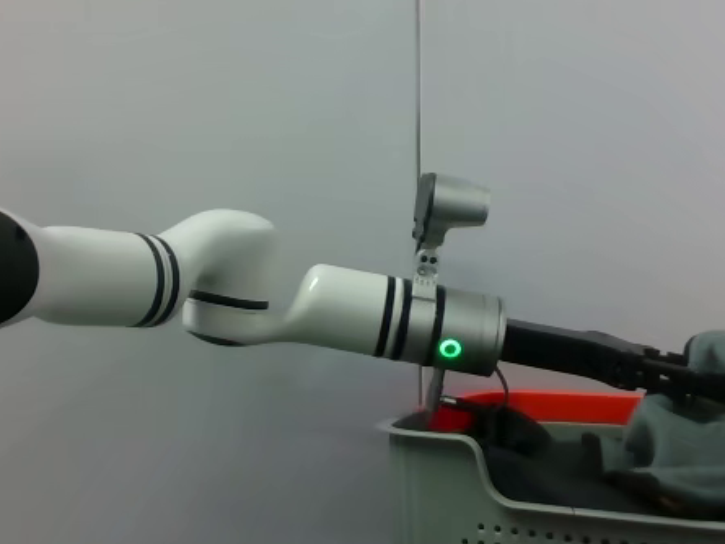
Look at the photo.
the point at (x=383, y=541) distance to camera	84 centimetres
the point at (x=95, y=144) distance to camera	82 centimetres
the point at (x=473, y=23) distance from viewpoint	85 centimetres
